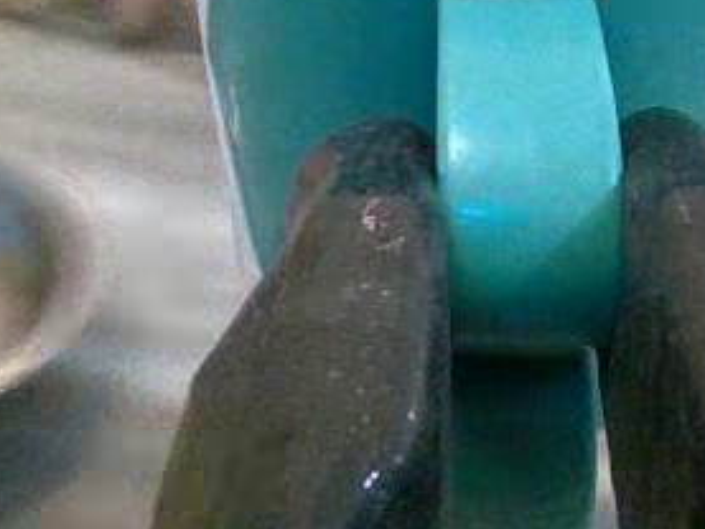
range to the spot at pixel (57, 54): 0.51 m.
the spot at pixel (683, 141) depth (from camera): 0.09 m.
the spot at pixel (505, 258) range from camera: 0.08 m.
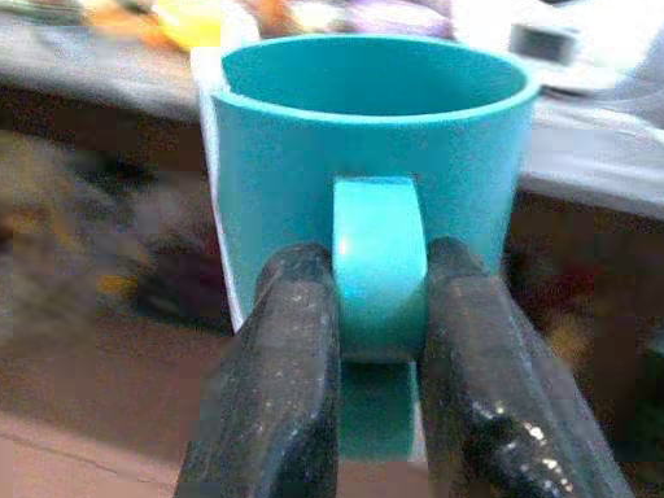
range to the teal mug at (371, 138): 0.09 m.
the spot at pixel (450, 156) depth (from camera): 0.09 m.
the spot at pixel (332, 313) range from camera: 0.07 m.
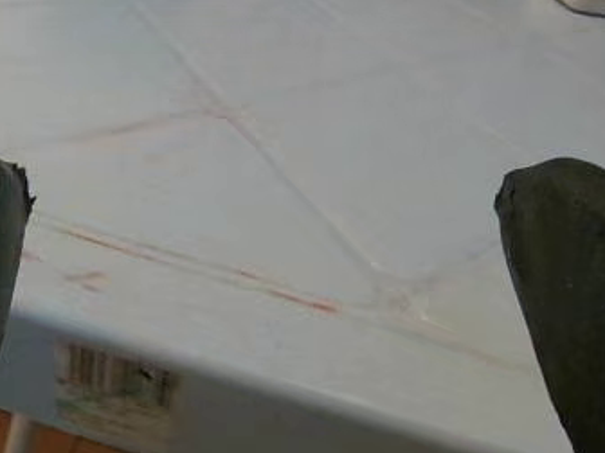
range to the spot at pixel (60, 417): 0.20 m.
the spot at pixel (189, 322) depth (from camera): 0.19 m.
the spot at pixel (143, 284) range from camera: 0.20 m.
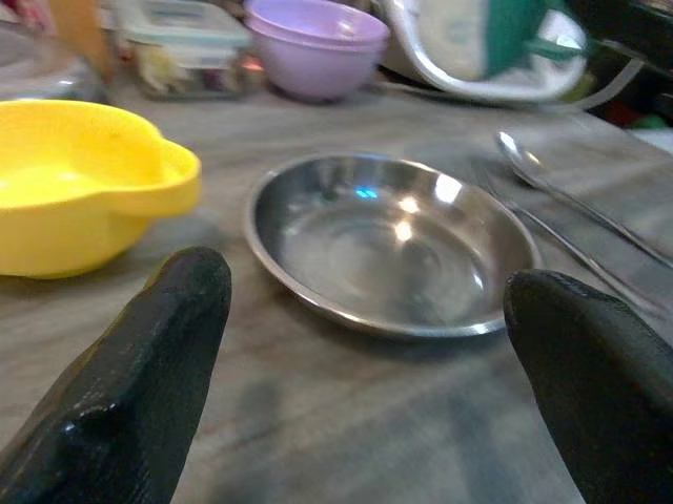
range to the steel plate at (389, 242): 0.27 m.
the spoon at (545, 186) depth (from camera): 0.37 m.
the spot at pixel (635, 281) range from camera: 0.28 m.
